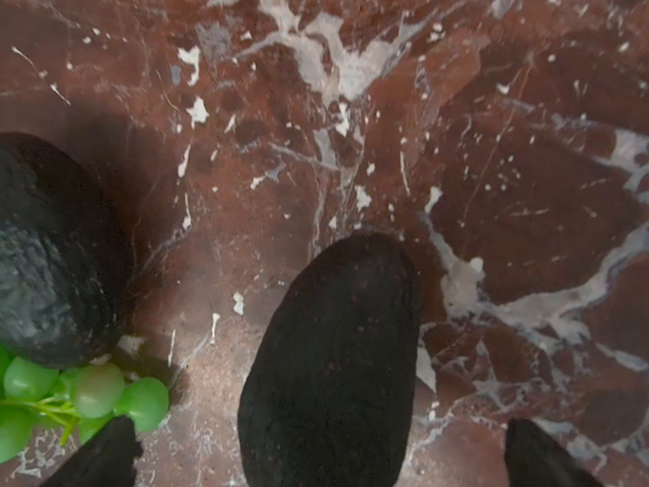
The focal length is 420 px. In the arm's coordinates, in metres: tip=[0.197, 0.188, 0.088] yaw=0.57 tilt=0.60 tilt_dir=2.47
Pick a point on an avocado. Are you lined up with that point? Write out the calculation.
Avocado: pixel (327, 390)
Going straight down, the gripper lands at: (331, 393)
Gap right in the image ≈ -0.001 m
Gap up in the image ≈ 0.001 m
Image right, in the arm's axes = (cos(yaw), sin(yaw)) = (cos(0.57), sin(0.57)) = (0.842, 0.540)
Image up, in the arm's axes = (-sin(yaw), cos(yaw)) = (-0.540, 0.842)
Move = gap right * image right + gap up * image up = -0.001 * (0.842, 0.540) + 0.001 * (-0.540, 0.842) = (-0.001, 0.000) m
Target = tip + move = (0.197, 0.188) + (-0.001, 0.000) = (0.196, 0.188) m
Length of the move = sqrt((-0.001)^2 + 0.000^2) = 0.001 m
Lined up (within 0.02 m)? 0.001 < 0.02, so yes
